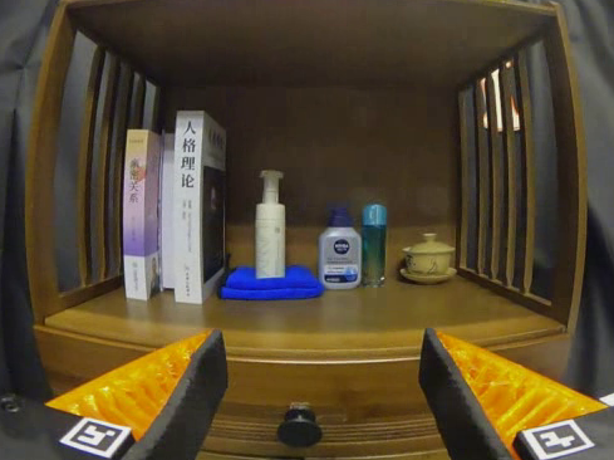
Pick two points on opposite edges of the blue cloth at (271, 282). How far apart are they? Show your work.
Real size ≈ 12.5 cm
Edge pixels: (223, 284), (319, 281)
Size in the image = sqrt((319 - 223)^2 + (284 - 281)^2) = 96 px
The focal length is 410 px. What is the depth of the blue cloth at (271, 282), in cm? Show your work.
Depth = focal length * real size / size in the image = 410 * 12.5 / 96 = 53.4 cm
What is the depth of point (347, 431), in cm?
30.9
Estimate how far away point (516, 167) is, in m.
0.508
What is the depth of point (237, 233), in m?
0.674
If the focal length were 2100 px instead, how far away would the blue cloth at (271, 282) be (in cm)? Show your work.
Depth = focal length * real size / size in the image = 2100 * 12.5 / 96 = 273.4 cm
